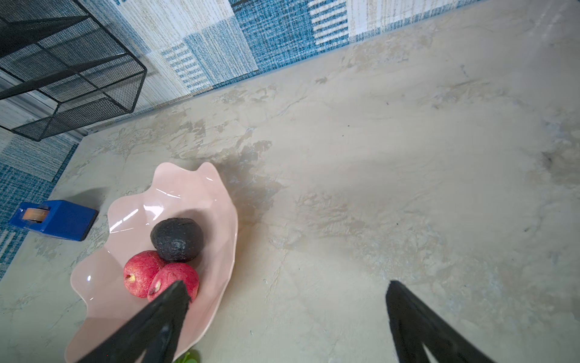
Straight-line range from the fingertips to the apple at 146,263: 0.255 m.
The approach depth from the fingertips to the avocado at 176,235 is about 0.148 m.
The gap between the jaw tips and the bowl at 184,193 is about 0.293 m.
The side offset from the fingertips to the avocado at 176,235 works out to 0.142 m left.
